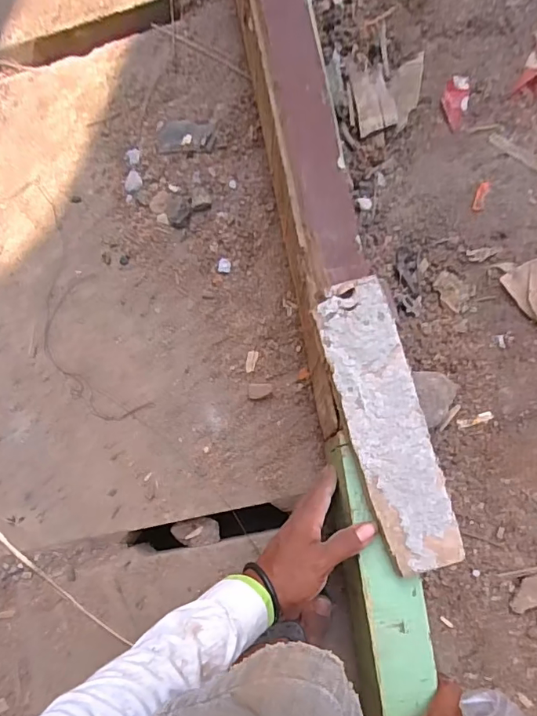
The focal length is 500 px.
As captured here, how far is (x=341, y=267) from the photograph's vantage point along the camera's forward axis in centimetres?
51.7

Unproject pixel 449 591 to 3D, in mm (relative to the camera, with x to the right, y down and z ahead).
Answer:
(200, 264, 528)

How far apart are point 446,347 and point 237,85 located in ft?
1.31

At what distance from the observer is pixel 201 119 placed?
2.310ft

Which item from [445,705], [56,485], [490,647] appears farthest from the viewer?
[56,485]

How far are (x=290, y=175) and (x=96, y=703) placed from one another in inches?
19.35

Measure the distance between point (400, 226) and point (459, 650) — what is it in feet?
1.57

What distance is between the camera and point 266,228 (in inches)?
26.21

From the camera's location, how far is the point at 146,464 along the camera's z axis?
0.58 m

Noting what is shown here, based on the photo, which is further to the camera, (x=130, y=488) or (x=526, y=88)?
(x=526, y=88)

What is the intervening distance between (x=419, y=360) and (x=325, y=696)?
0.45 m

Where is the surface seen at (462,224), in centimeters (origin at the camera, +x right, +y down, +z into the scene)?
(19.9, -11.9, 62.6)

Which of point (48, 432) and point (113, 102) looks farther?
point (113, 102)

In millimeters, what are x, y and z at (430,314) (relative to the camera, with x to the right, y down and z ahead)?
(172, -29, 611)

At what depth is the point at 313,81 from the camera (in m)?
0.57

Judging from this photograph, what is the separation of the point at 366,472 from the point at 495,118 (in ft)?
1.34

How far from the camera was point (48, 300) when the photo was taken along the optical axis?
0.65m

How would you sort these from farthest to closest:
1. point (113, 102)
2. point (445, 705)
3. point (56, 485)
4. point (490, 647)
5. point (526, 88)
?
point (113, 102), point (526, 88), point (56, 485), point (490, 647), point (445, 705)

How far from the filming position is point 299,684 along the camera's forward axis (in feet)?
0.61

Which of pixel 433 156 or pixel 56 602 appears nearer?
pixel 56 602

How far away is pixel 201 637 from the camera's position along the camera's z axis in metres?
0.35

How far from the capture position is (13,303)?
0.64m

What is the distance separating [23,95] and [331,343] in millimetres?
547
